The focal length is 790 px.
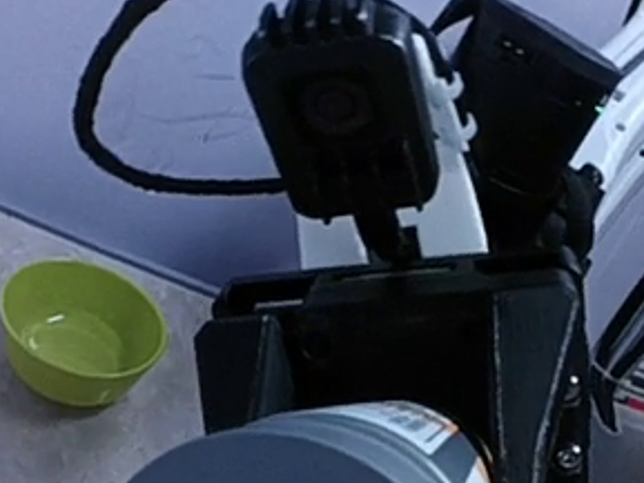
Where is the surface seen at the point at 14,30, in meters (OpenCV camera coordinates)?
(-0.271, -0.181, 0.637)

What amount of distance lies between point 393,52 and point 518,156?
0.15m

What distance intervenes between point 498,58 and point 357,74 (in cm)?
14.2

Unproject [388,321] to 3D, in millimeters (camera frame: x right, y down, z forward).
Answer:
(16, 20, 192)

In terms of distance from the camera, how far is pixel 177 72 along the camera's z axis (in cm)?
65.3

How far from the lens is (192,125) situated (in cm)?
67.5

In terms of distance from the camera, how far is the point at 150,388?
0.54 metres

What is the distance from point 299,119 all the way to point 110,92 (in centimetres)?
54.0

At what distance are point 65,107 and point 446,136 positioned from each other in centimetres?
55.0

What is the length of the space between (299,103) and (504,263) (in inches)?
2.81

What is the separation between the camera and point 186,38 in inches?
25.22

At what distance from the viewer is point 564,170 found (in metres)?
0.29

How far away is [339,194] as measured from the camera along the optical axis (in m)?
0.18

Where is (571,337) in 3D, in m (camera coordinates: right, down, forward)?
(0.056, 0.022, 0.172)

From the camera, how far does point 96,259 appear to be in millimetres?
637

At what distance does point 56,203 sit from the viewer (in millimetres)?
715

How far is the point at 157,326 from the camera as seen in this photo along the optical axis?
0.52m
